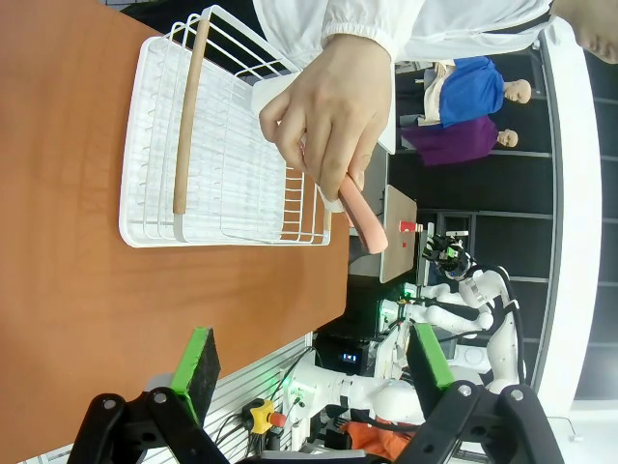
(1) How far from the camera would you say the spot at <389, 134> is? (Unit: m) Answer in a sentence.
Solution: The photo places the spot at <389, 134> at a depth of 1.56 metres.
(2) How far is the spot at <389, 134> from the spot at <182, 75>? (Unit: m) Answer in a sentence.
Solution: Going straight from the spot at <389, 134> to the spot at <182, 75> covers 1.23 metres.
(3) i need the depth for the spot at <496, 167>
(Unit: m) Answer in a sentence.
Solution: The spot at <496, 167> has a depth from the camera of 4.37 metres.
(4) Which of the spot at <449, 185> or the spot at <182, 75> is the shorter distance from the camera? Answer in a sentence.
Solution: Of the spot at <449, 185> and the spot at <182, 75>, the camera is closer to the spot at <182, 75>.
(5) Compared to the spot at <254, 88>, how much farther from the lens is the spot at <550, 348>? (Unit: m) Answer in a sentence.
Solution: The distance from the camera to the spot at <550, 348> exceeds that to the spot at <254, 88> by 3.11 metres.
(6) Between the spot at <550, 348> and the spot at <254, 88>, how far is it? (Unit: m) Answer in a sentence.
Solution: The distance separating the spot at <254, 88> and the spot at <550, 348> is roughly 4.93 metres.
